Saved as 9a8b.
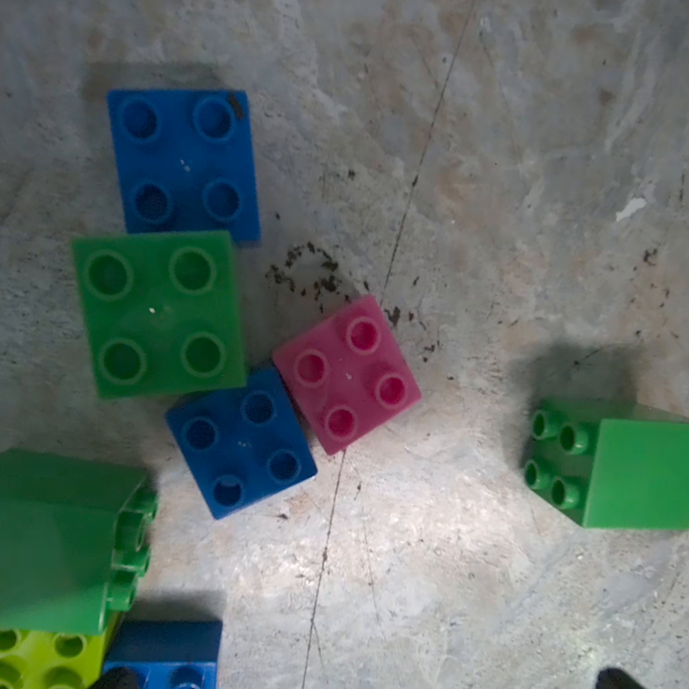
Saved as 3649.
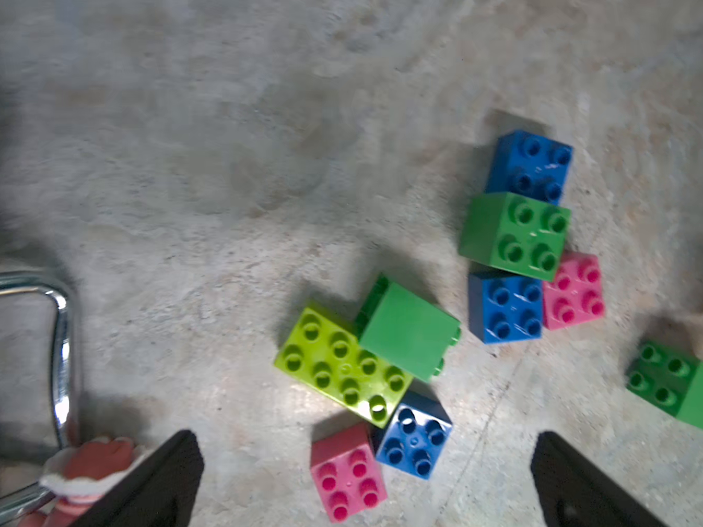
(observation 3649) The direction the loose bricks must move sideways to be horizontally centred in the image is left.
